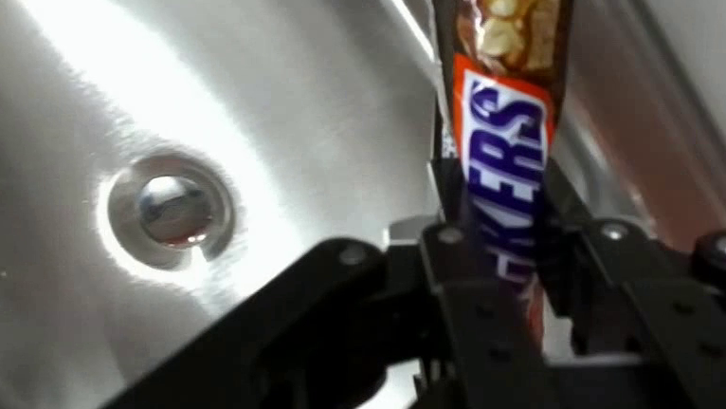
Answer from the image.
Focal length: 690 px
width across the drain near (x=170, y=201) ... 7 cm
